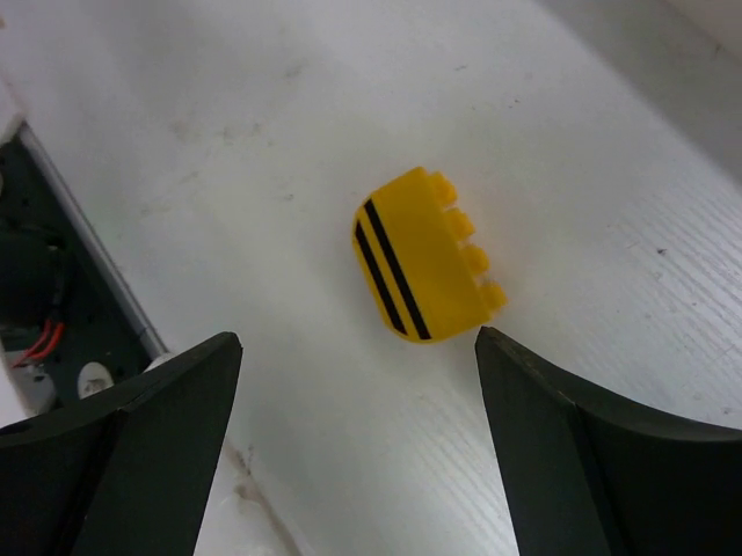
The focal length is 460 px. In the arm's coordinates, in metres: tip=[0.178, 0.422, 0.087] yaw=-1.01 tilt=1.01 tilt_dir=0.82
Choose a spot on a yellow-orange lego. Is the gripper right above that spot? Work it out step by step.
Yellow-orange lego: at (431, 286)
Spot straight below the gripper: (388, 337)
Gap right in the picture ≈ 0.018 m
Gap up in the picture ≈ 0.019 m
Picture right, in the arm's axes = (cos(yaw), sin(yaw)) = (cos(-1.01), sin(-1.01)) = (0.532, -0.847)
Picture up, in the arm's axes = (-sin(yaw), cos(yaw)) = (0.847, 0.532)
Move = gap right * picture right + gap up * picture up = 0.018 * (0.532, -0.847) + 0.019 * (0.847, 0.532) = (0.026, -0.005) m
Target = tip + move = (0.178, 0.422) + (0.026, -0.005) = (0.204, 0.417) m
Length of the move = sqrt(0.026^2 + (-0.005)^2) = 0.026 m
Lined up (within 0.02 m)? 0.026 >= 0.02, so no
